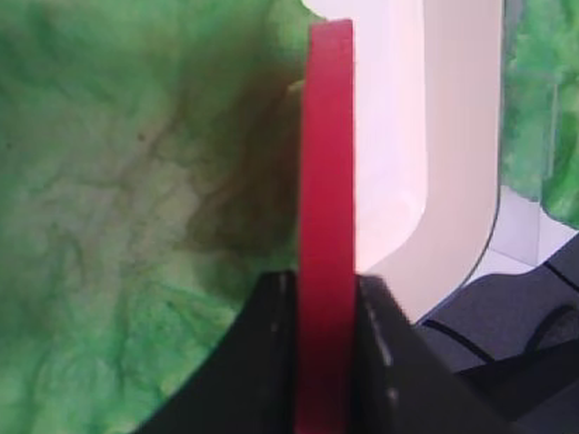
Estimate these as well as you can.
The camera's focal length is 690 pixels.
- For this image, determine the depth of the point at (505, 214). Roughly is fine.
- About 0.27 m.
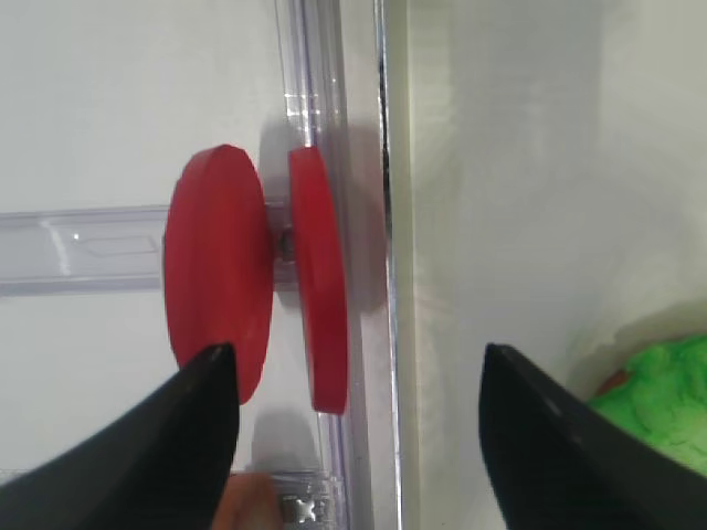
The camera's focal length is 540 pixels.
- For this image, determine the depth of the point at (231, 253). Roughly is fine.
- About 0.16 m.
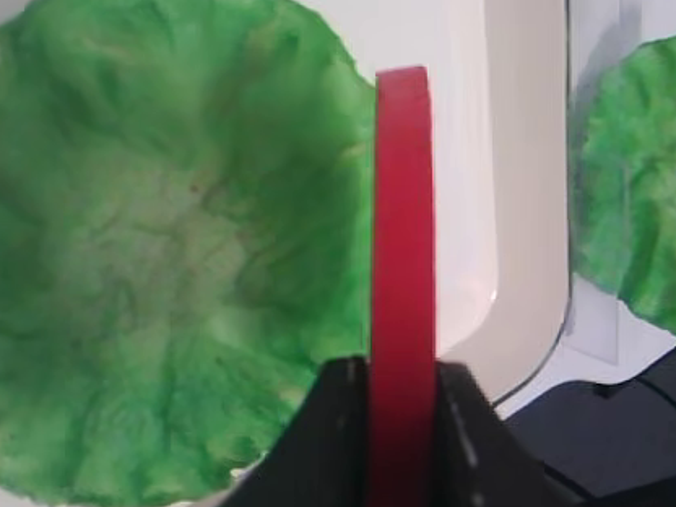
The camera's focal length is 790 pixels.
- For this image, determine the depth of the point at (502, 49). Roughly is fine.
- About 0.24 m.
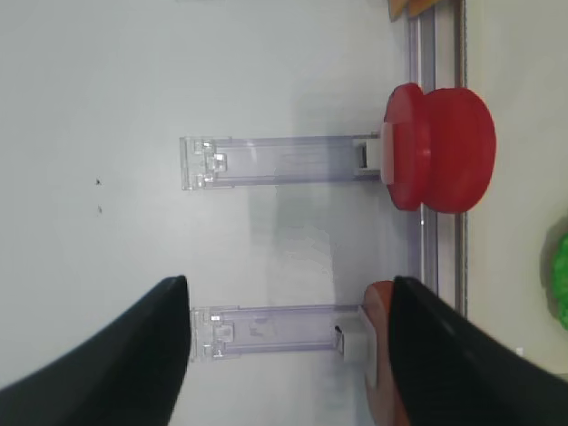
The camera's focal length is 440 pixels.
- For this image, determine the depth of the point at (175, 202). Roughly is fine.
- About 0.33 m.
